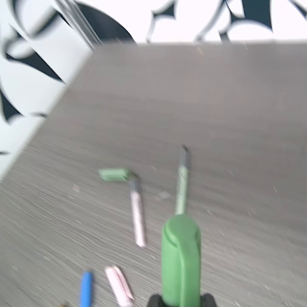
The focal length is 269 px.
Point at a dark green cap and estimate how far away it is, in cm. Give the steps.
Pixel: (181, 255)
Edge pixels: (163, 303), (199, 303)
Span in pixels = 199 - 163 = 36 px
Actual span ≈ 1.1 cm
Distance = focal length × actual span / span in pixels = 269 × 1.1 / 36 = 8.2 cm
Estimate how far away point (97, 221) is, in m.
0.451
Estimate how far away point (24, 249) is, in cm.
48.3
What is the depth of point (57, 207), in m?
0.504
